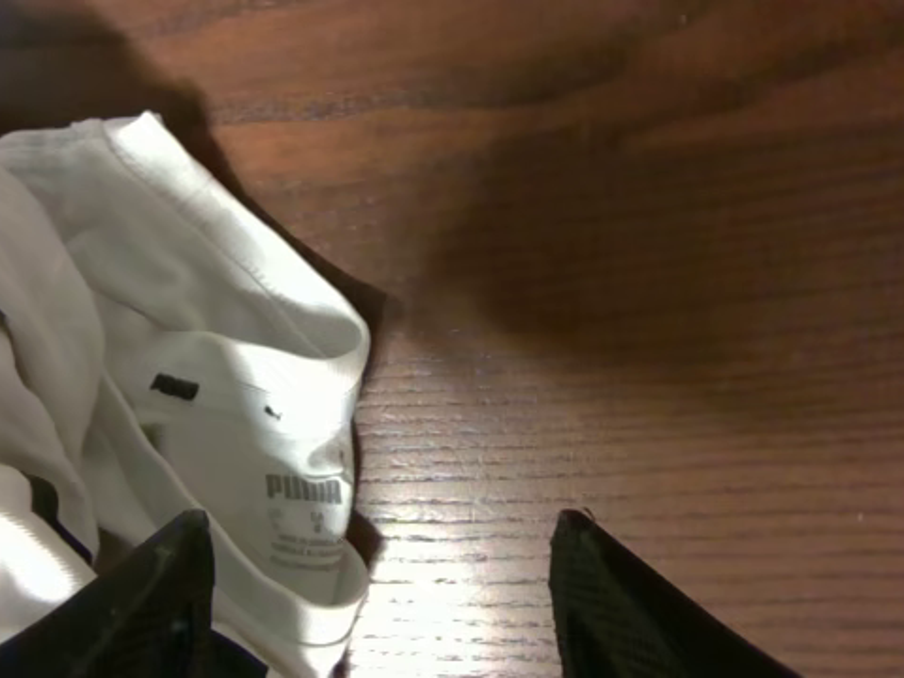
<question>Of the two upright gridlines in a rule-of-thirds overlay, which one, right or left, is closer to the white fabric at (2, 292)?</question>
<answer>Left.</answer>
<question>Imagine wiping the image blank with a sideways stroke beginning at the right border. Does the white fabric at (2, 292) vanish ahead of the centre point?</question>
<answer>No.</answer>
